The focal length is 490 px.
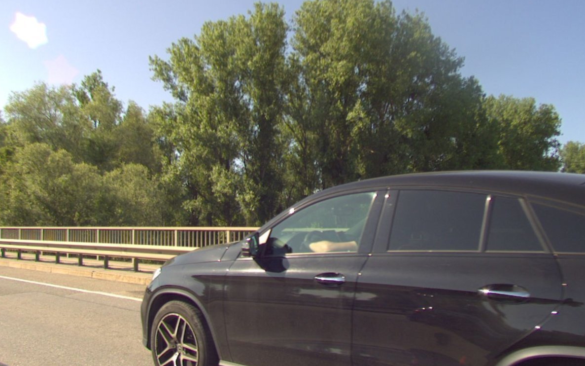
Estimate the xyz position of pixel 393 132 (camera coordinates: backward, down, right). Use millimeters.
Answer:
(-53632, -5202, 10660)

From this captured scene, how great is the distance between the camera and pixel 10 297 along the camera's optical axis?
9.57 m

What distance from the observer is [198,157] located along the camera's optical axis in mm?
59465

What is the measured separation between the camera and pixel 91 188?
28789 mm

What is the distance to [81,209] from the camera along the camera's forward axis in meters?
26.9

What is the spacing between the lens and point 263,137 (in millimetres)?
60446

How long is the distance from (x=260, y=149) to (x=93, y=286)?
4980 cm

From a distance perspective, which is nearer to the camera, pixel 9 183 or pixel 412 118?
pixel 9 183

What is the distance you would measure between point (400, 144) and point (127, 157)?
29.6 metres

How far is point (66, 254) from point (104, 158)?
98.8 feet

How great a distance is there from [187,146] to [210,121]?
5.34 metres

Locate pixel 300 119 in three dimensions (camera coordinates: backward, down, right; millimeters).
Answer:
(-54993, -6819, 855)

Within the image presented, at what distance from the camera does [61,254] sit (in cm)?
1308

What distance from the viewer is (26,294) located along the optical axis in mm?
9905

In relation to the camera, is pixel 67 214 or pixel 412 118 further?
pixel 412 118

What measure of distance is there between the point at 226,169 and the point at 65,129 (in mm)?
30679

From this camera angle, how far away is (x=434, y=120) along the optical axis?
5862 cm

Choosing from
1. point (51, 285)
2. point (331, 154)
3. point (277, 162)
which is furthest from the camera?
point (277, 162)

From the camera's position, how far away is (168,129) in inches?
2614

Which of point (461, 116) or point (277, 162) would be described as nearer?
point (461, 116)

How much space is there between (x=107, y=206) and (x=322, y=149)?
3505cm

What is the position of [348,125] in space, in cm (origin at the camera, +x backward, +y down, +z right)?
(-5149, -576, 571)

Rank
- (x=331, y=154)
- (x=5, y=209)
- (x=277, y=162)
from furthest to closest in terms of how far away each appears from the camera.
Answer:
(x=277, y=162), (x=331, y=154), (x=5, y=209)
